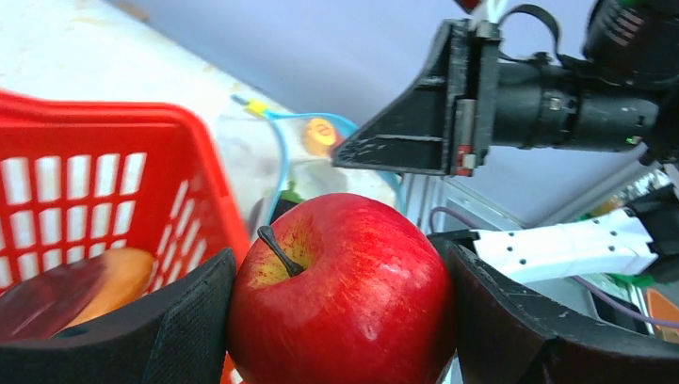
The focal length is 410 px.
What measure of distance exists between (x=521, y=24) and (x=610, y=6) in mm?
408

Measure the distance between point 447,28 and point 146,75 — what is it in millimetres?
487

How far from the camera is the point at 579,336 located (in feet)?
0.228

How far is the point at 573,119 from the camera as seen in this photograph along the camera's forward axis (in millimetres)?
262

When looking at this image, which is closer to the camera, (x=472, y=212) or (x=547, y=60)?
(x=547, y=60)

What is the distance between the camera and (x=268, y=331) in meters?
0.110

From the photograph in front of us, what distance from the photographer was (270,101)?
2.242 ft

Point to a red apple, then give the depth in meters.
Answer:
[345, 308], 0.104 meters

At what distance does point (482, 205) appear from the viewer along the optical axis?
0.782 m

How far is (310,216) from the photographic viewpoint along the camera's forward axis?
131 mm

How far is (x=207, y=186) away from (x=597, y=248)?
41.8 cm

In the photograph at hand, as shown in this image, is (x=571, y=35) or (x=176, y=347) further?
(x=571, y=35)

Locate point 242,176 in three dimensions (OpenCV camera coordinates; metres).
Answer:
(-0.134, -0.021, 0.566)

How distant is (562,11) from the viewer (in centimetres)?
53.5

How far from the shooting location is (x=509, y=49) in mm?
612

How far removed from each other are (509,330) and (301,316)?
51mm

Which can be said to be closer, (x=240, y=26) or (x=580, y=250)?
(x=580, y=250)

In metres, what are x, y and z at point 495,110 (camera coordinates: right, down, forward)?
(0.101, -0.052, 0.262)
